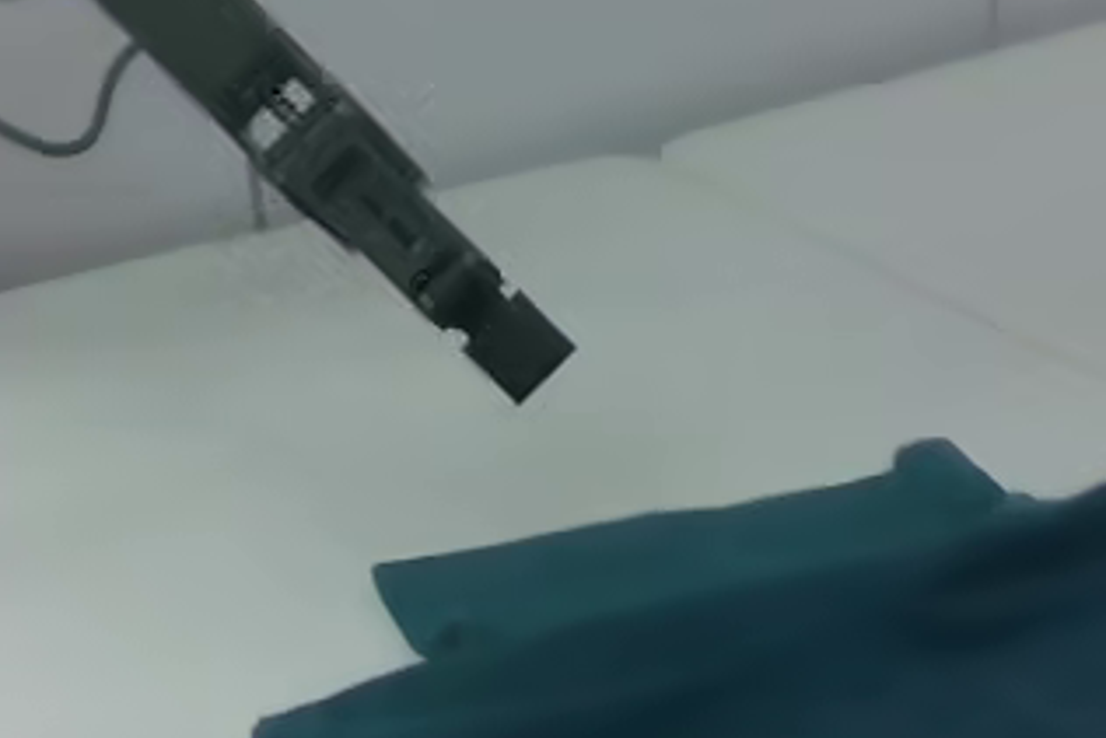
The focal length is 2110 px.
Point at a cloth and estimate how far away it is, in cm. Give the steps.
Location: (498, 596)
Opposite edges: (395, 617), (995, 480)
Span in pixels = sqrt((995 - 395)^2 + (617 - 480)^2) = 615 px
True span: about 18.8 cm
Distance = focal length * true span / span in pixels = 2110 * 18.8 / 615 = 64.5 cm
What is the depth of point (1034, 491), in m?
0.654
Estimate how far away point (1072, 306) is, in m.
0.774
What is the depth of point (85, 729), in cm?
58.5
